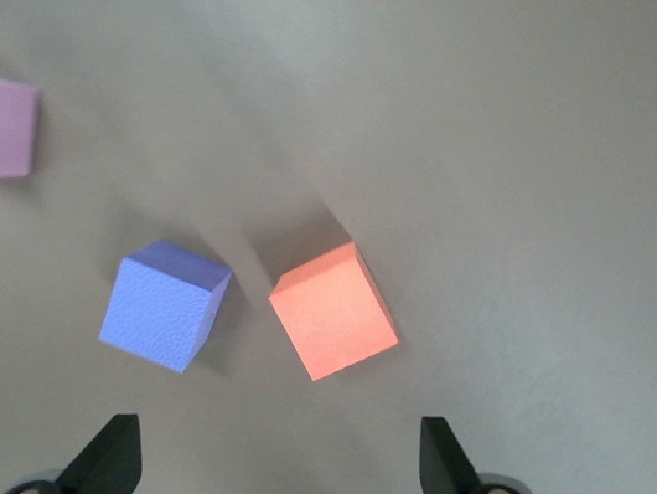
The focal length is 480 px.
Operator: Distance from camera: which is greater, the spot at pixel (402, 353) or the orange cube located at (335, 310)? Answer in JSON.
Robot: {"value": "spot at pixel (402, 353)"}
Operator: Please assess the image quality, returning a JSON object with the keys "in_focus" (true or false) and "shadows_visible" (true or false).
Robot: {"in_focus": true, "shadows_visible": true}
Operator: Checking: how far is the spot at pixel (413, 122) from my camera right now, in cm? Answer in JSON.
Robot: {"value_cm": 33.1}
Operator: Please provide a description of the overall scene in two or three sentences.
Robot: The photograph looks down on a blue cube and an orange cube lying near each other, with a pinkish-purple block partly cut off at the left edge. Two dark gripper fingers extend into view from the bottom edge, and neither is holding an object. The right side of the scene is largely empty.
Operator: What's the distance between the orange cube located at (335, 310) and the spot at pixel (413, 122), in cm? Answer in JSON.
Robot: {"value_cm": 13.9}
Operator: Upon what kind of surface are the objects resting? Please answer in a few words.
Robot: A plain, smooth grey surface.
Operator: I want to know how far the spot at pixel (558, 181) is from the camera. Measure in cm. Answer in JSON.
Robot: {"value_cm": 33.5}
